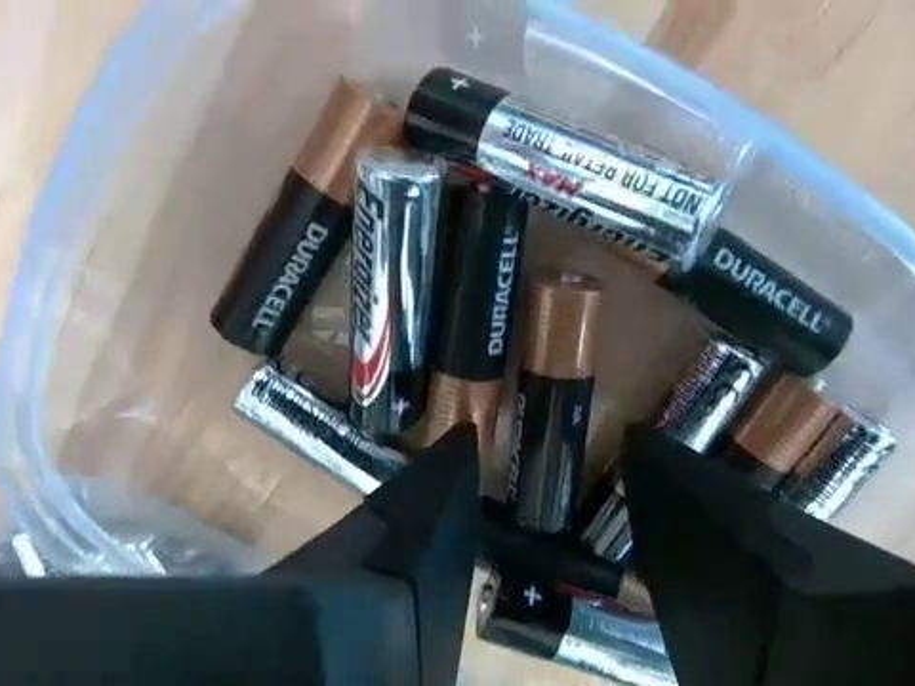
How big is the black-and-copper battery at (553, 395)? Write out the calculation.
Physical size ≈ 4.5 cm
Edge pixels: (541, 530), (564, 274)
Size in pixels = sqrt((564 - 541)^2 + (530 - 274)^2) = 257 px
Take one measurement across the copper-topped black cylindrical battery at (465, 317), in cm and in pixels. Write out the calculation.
Physical size ≈ 1.3 cm
Edge pixels: (437, 314), (511, 324)
Size in pixels = sqrt((511 - 437)^2 + (324 - 314)^2) = 75 px
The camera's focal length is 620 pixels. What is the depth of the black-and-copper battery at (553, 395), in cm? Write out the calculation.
Distance = focal length * physical size / size in pixels = 620 * 4.5 / 257 = 10.9 cm
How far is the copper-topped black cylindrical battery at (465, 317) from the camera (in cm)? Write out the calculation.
Distance = focal length * physical size / size in pixels = 620 * 1.3 / 75 = 10.7 cm
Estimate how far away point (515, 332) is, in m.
0.110
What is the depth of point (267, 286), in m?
0.112
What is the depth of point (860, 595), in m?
0.048
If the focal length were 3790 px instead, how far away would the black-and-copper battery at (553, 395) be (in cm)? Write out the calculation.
Distance = focal length * physical size / size in pixels = 3790 * 4.5 / 257 = 66.4 cm
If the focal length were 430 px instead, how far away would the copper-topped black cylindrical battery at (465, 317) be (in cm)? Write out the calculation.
Distance = focal length * physical size / size in pixels = 430 * 1.3 / 75 = 7.5 cm
